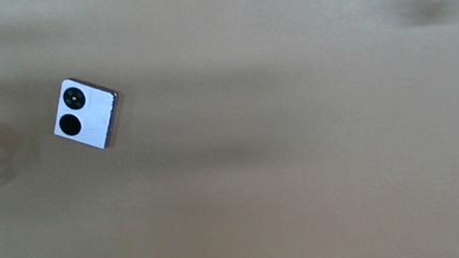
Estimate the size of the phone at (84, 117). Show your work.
True size ≈ 8.6 cm
Opposite edges: (79, 142), (91, 84)
Size in the image = √((91 - 79)² + (142 - 84)²) = 59 px
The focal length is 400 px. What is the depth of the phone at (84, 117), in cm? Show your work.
Distance = focal length · true size / size in the image = 400 · 8.6 / 59 = 58.3 cm
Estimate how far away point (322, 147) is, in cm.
56.8
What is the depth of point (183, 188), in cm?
59.5
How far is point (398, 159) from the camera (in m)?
0.567
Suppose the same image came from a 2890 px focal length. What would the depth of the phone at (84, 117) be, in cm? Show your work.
Distance = focal length · true size / size in the image = 2890 · 8.6 / 59 = 421.3 cm
